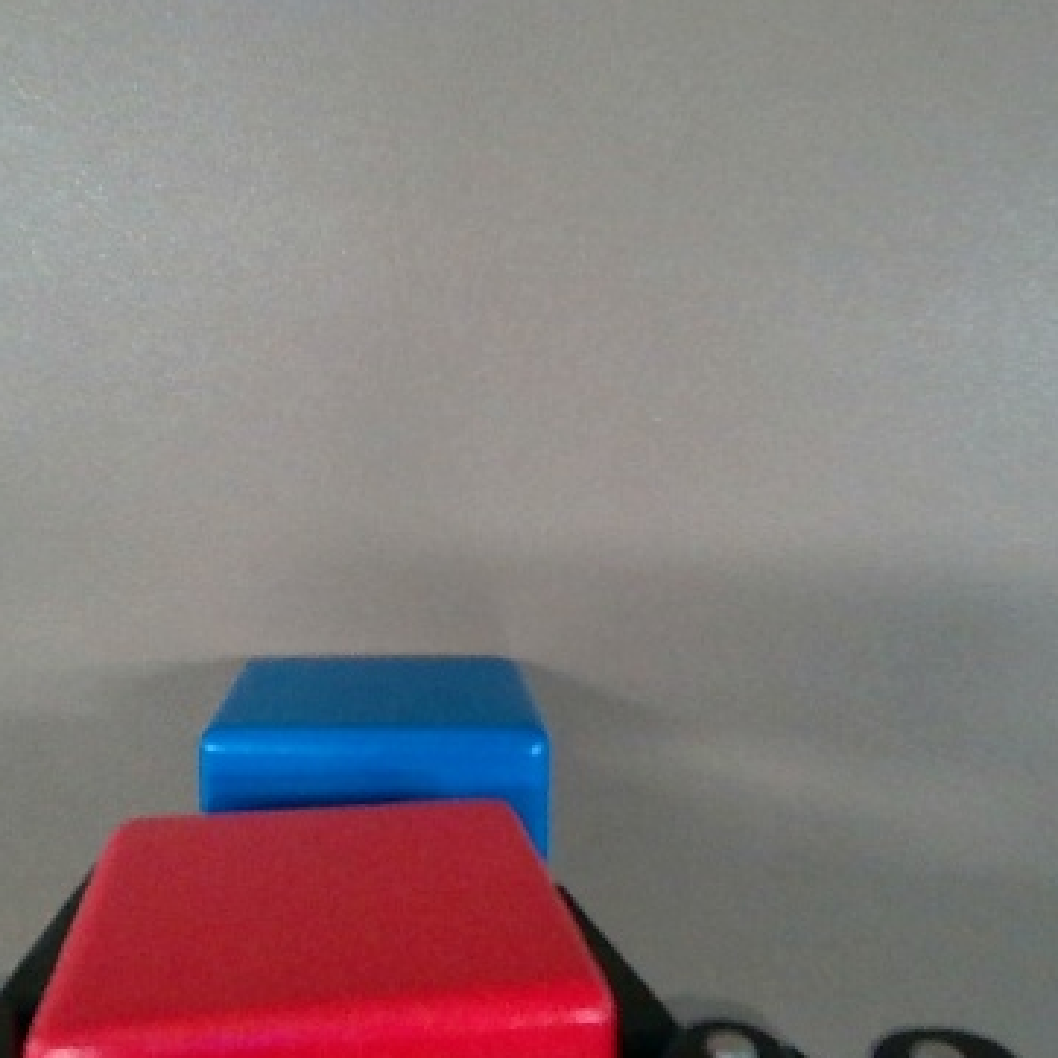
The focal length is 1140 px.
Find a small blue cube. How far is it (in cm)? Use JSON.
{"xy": [375, 749], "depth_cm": 15.9}
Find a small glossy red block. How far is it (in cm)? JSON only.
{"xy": [320, 1009], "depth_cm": 10.1}
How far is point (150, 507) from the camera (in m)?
0.205
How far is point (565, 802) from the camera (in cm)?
21.0
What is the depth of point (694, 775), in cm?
20.9
